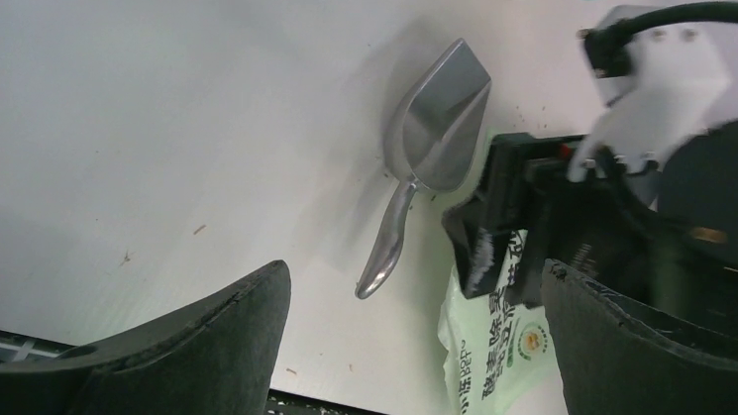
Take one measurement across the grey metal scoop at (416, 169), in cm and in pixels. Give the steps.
Physical span ≈ 6.6 cm
Edge pixels: (386, 162), (462, 181)
Apparent span = √((462 − 386)² + (181 − 162)²) = 78 px
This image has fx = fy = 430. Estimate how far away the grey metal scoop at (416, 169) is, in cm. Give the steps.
Distance from the camera = focal length × physical span / apparent span = 430 × 6.6 / 78 = 36.4 cm
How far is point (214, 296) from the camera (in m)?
0.109
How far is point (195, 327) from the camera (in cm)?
8.9
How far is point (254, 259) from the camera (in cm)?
28.2
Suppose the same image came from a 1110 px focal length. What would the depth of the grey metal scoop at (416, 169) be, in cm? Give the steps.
Distance from the camera = focal length × physical span / apparent span = 1110 × 6.6 / 78 = 93.9 cm
